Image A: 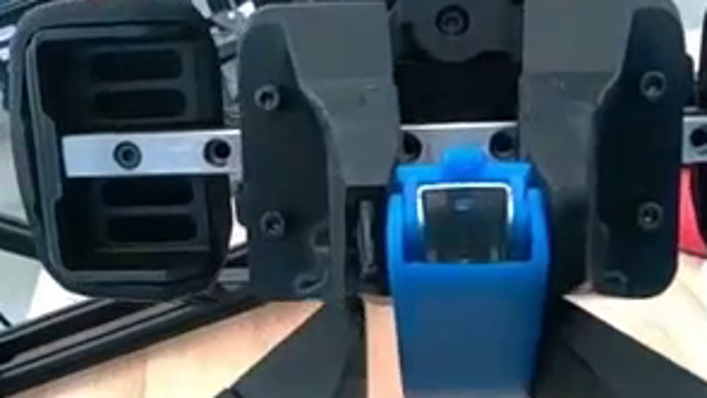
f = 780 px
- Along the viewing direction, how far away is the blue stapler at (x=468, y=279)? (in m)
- 0.087m.
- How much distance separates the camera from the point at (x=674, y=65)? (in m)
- 0.142m.
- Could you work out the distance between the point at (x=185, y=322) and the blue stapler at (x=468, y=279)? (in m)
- 0.611m.
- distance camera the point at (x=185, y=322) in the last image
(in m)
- 0.670m.
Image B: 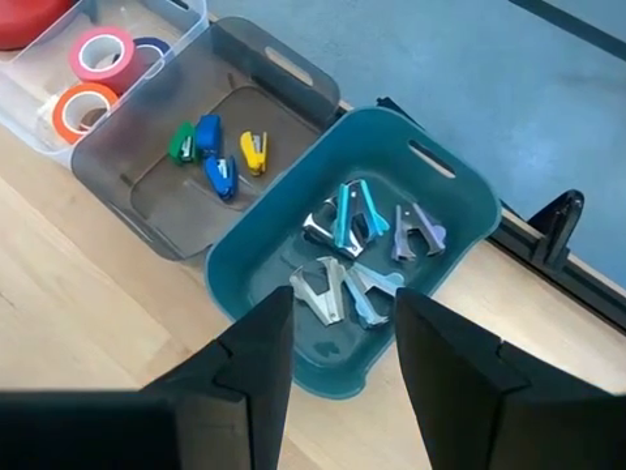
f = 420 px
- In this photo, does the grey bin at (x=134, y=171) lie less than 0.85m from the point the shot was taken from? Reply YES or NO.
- YES.
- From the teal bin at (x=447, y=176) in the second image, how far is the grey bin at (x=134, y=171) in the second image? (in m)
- 0.286m.
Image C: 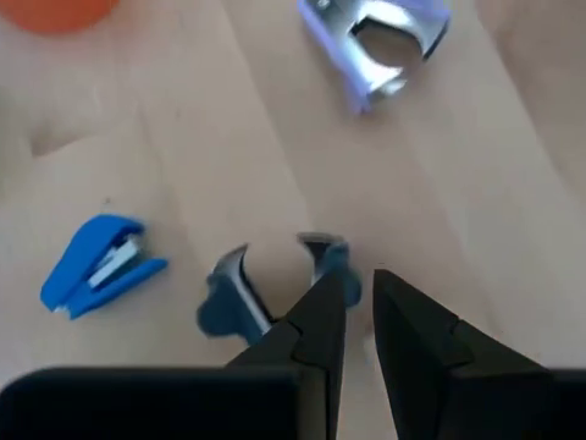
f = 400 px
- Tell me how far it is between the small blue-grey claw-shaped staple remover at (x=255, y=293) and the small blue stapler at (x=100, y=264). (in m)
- 0.056m.
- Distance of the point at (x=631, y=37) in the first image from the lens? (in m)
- 0.141m.
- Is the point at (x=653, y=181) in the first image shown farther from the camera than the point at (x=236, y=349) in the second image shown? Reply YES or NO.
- YES.
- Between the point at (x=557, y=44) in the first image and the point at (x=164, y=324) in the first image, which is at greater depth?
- The point at (x=164, y=324) in the first image.
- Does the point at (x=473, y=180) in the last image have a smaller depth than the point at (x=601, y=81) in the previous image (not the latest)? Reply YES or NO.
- YES.
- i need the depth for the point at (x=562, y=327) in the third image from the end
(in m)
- 0.093m.
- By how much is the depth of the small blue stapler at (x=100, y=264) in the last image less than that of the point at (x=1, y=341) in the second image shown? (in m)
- 0.220m.
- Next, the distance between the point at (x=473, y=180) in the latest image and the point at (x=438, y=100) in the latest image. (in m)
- 0.034m.
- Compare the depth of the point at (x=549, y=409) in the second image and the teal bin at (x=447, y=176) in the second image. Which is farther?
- The teal bin at (x=447, y=176) in the second image.
